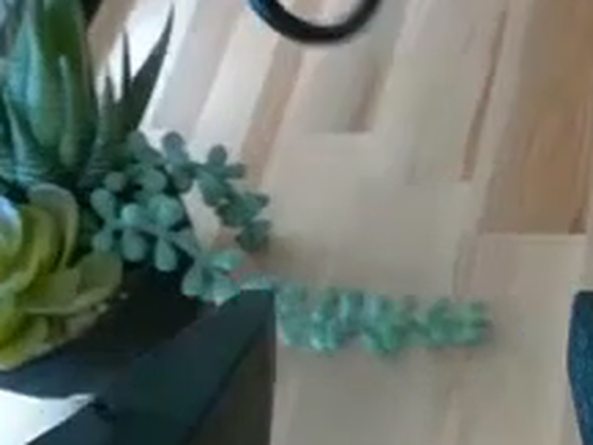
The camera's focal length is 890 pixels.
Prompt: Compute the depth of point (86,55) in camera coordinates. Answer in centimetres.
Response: 29.9 cm

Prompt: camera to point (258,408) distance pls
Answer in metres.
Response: 0.094 m

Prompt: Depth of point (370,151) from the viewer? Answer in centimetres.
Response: 35.2 cm

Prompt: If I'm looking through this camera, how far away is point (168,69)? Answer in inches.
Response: 17.1 in

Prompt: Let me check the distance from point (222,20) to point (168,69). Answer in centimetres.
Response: 3.7 cm

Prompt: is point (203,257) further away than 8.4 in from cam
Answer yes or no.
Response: yes

